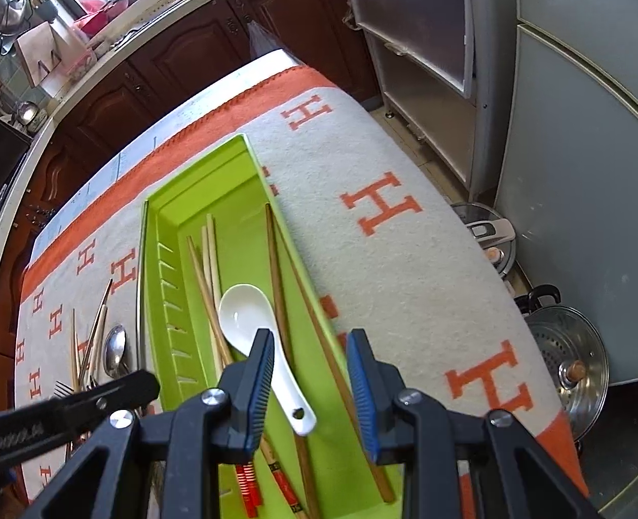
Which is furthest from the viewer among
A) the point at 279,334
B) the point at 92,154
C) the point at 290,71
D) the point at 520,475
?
the point at 92,154

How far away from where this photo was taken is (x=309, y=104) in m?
0.31

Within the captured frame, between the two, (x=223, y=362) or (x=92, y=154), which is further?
(x=92, y=154)

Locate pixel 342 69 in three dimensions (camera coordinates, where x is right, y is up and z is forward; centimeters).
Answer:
(9.3, 70.2, 99.5)

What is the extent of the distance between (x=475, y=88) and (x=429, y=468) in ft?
2.19

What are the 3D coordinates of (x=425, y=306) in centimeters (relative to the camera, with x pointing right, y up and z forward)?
(6.6, -2.9, 18.3)

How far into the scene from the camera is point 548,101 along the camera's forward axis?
0.34 meters

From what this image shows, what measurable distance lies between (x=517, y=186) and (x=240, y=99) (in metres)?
0.58

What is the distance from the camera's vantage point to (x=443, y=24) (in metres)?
0.46

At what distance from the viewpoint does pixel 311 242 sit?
0.23m

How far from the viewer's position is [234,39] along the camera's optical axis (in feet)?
2.58

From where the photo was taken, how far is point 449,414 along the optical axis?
0.245 feet

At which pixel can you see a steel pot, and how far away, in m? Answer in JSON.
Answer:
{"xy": [566, 359], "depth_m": 0.409}

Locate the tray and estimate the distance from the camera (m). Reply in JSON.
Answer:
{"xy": [166, 273], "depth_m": 0.236}

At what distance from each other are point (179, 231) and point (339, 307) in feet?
0.60

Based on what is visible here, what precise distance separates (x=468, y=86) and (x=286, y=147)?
465 mm

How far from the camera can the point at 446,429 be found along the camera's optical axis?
2.55 inches

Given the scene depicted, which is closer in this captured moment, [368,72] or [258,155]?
[258,155]

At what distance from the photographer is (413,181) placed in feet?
0.76

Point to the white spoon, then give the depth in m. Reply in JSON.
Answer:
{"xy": [244, 311], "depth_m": 0.212}
